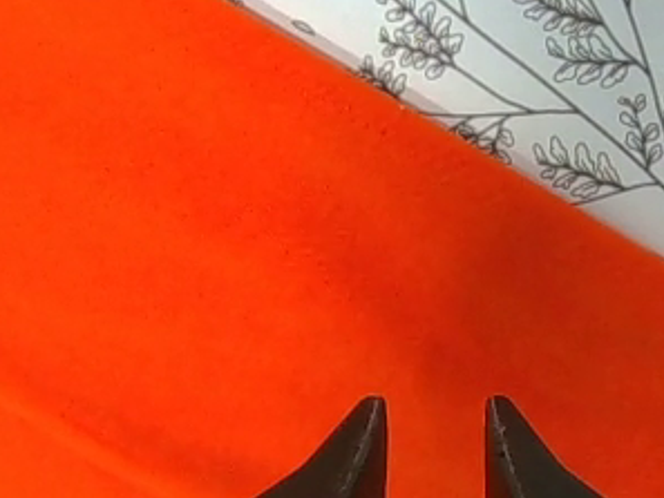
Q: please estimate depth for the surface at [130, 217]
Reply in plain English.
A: The camera is 19.4cm from the surface at [130, 217].
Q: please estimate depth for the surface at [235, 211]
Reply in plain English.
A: The camera is 18.6cm from the surface at [235, 211].
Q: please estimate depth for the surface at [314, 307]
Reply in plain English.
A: The camera is 18.6cm from the surface at [314, 307].
